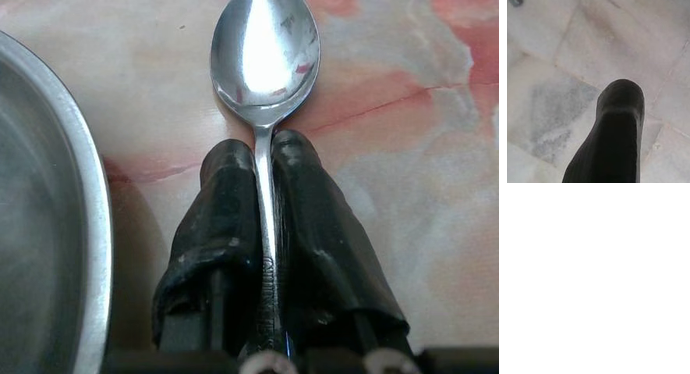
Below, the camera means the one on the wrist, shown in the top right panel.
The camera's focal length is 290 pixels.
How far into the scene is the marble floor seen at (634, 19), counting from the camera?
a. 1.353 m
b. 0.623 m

b

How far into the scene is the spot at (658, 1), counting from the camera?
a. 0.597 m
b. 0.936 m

a

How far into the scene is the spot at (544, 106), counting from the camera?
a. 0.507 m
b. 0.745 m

b

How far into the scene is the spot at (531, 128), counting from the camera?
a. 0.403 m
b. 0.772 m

b

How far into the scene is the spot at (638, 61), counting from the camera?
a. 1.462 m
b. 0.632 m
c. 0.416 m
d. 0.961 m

b

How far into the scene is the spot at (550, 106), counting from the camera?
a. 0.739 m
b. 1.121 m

a

